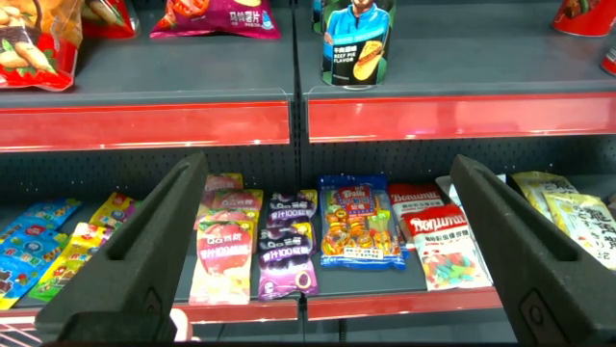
For point (465, 238) and point (215, 118), whose distance to the camera is larger?
That would be point (465, 238).
Estimate how far from the lens point (593, 96) is. Give it in centimeters.
Somewhere near 29.7 centimetres.
Where along the depth axis is point (568, 202), counting from the camera in centimeters?
Looks like 70.7 centimetres.
Is the camera closer to point (40, 177) than to point (115, 96)? Write 1 for yes and 0 for no.
0
Can you tell how far point (31, 193) is from the camera in centimeters?
77.2 centimetres from the camera.
Measure how far point (31, 193) and point (593, 96) are from each other. Give it in centimeters.
My estimate is 108.8 centimetres.
How far apart are point (115, 96) and point (40, 177) in real space, point to point in centimeters?
Around 65.6 centimetres, point to point.
